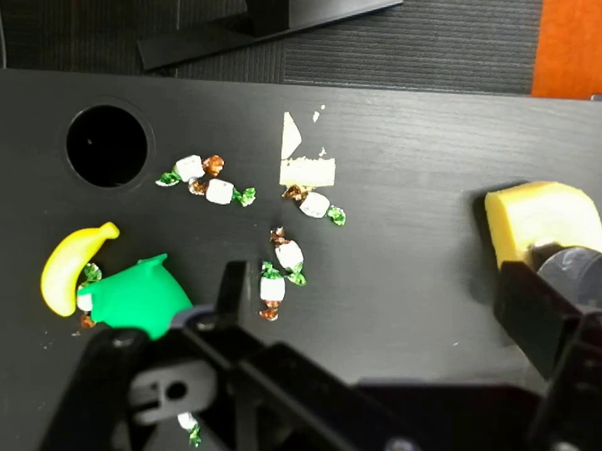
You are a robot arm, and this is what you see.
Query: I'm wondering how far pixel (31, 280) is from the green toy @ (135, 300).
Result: 126 mm.
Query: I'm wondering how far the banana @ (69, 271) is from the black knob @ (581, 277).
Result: 425 mm.
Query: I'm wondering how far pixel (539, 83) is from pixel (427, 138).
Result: 955 mm.
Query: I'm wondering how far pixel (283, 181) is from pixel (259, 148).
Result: 37 mm.
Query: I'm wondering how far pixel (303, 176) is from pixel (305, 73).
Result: 805 mm.
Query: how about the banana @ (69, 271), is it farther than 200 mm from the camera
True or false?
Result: True.
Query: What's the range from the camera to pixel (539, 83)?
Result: 1192 mm.
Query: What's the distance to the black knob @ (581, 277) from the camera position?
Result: 360 mm.
